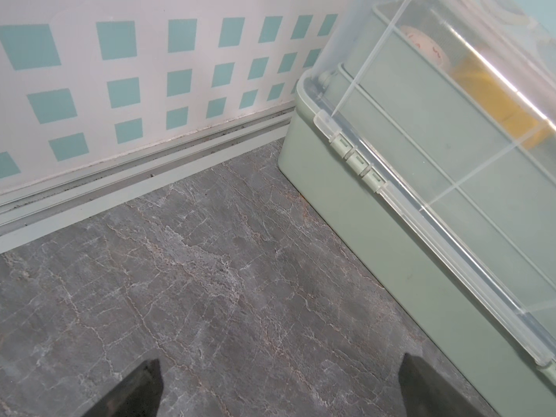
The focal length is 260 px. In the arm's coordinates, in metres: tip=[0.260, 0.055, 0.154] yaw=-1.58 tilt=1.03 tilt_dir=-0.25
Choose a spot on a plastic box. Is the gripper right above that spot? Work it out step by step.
Plastic box: at (492, 144)
Going straight down, the gripper lands at: (213, 380)
Offset right in the image: about 0.136 m
Offset up in the image: about 0.124 m
Image right, in the arm's axes = (cos(yaw), sin(yaw)) = (cos(-1.58), sin(-1.58)) = (-0.009, -1.000)
Image up, in the arm's axes = (-sin(yaw), cos(yaw)) = (1.000, -0.009)
Move = offset right * image right + offset up * image up = 0.136 * (-0.009, -1.000) + 0.124 * (1.000, -0.009) = (0.123, -0.137) m
Target = tip + move = (0.260, 0.055) + (0.123, -0.137) = (0.383, -0.082) m
Distance to move = sqrt(0.123^2 + (-0.137)^2) = 0.184 m
Lined up (within 0.02 m)? 0.184 >= 0.02, so no
